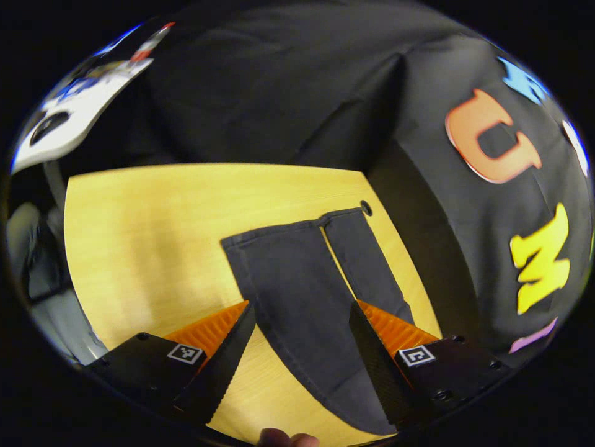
the wooden table at (162, 230) z-depth - 7.2 inches
the spot at pixel (339, 278) depth - 12.1 inches
the spot at pixel (204, 264) camera distance - 7.8 inches
far object the cuffs at (322, 223) vs the spot at pixel (305, 306) - the cuffs at (322, 223)
